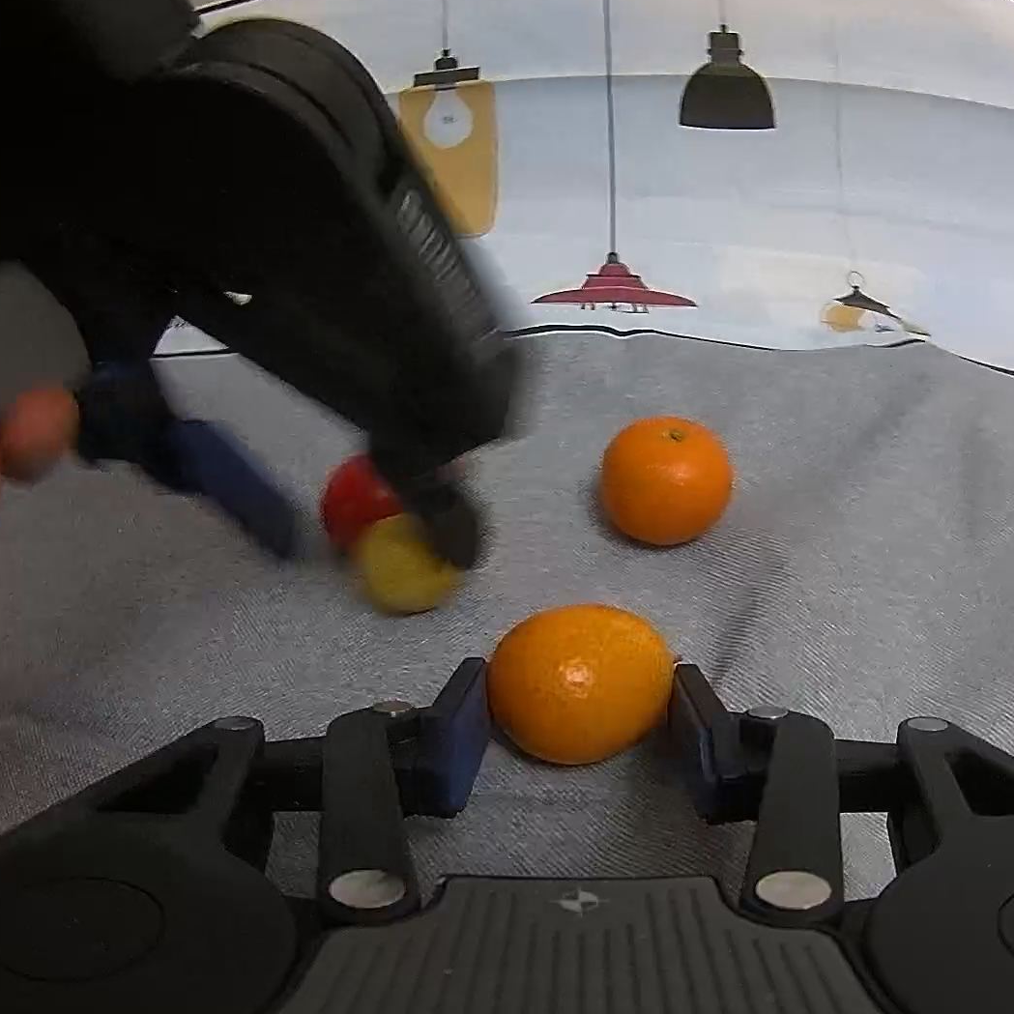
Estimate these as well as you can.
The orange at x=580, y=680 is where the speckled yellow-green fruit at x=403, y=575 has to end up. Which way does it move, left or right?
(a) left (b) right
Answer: b
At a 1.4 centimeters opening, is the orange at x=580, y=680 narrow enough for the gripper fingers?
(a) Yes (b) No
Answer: b
